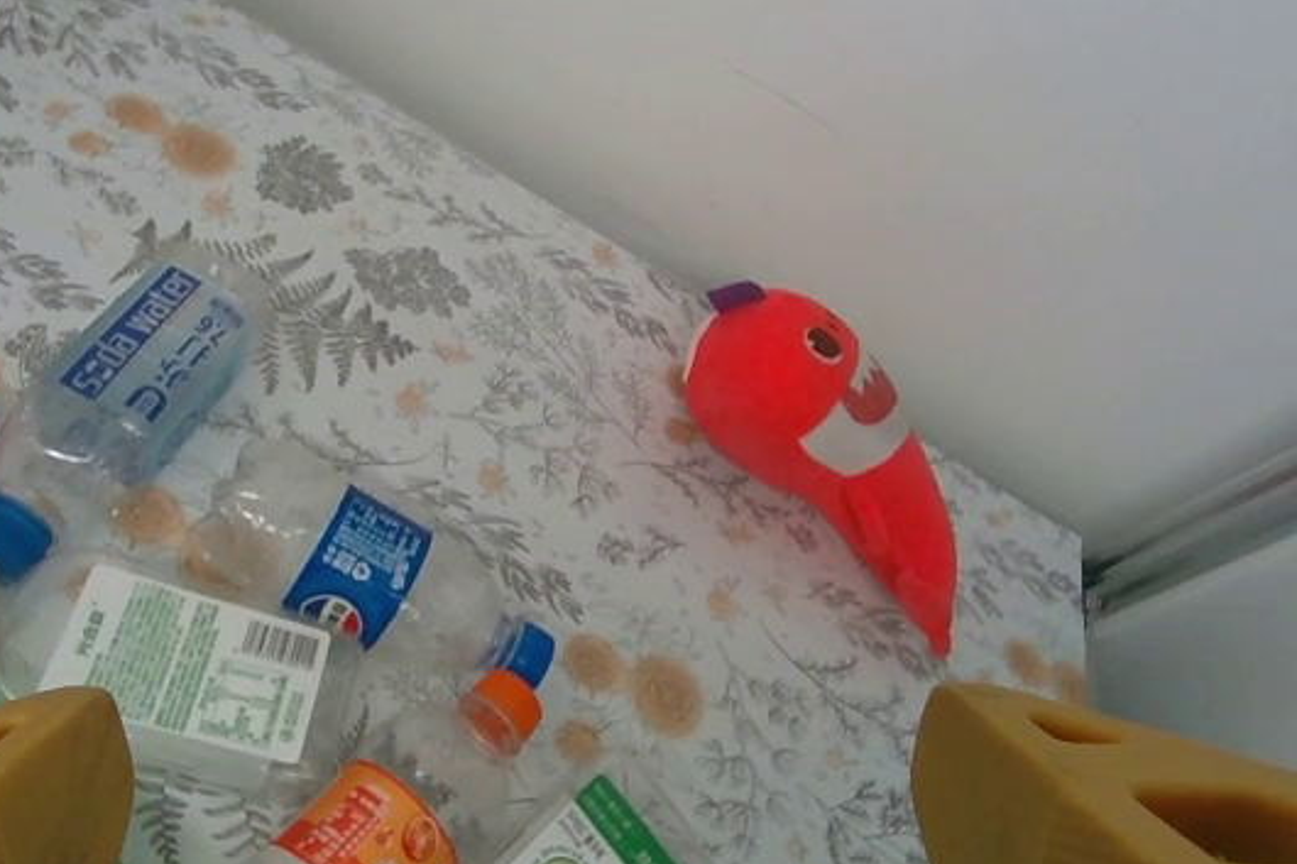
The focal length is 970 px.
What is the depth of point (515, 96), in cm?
65.8
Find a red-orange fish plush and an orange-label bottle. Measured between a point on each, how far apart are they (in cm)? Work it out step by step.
Red-orange fish plush: pixel (818, 412), depth ≈ 49.7 cm
Orange-label bottle: pixel (373, 848), depth ≈ 32.0 cm
Gap in the image plane ≈ 24.7 cm
Depth gap = 49.7 - 32.0 = 17.7 cm
Total distance = √(gap in the image plane² + depth gap²) = √(24.7² + 17.7²) = 30.4 cm
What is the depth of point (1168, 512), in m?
0.66
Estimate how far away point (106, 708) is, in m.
0.09
